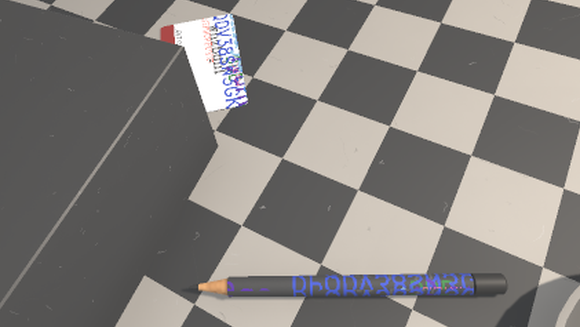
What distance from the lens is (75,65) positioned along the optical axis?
0.198m

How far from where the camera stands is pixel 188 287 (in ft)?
0.756

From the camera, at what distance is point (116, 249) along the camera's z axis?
0.200 m

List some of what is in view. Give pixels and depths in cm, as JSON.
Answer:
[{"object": "pen", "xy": [358, 284], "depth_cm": 21.8}, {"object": "card", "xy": [212, 60], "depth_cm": 30.8}]

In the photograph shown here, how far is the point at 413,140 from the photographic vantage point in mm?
268

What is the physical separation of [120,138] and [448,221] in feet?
0.545

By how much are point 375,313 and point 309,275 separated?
0.117 ft

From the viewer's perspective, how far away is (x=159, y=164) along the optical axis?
8.38 inches

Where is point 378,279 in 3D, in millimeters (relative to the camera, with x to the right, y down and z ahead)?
(41, 54, 219)

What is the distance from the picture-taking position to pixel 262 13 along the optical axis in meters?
0.330

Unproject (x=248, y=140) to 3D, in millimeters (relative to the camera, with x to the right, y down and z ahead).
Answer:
(-25, -14, 274)

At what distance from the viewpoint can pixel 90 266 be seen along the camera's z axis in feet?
0.609

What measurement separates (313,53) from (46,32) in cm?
16.4

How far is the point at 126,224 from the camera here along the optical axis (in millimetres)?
202
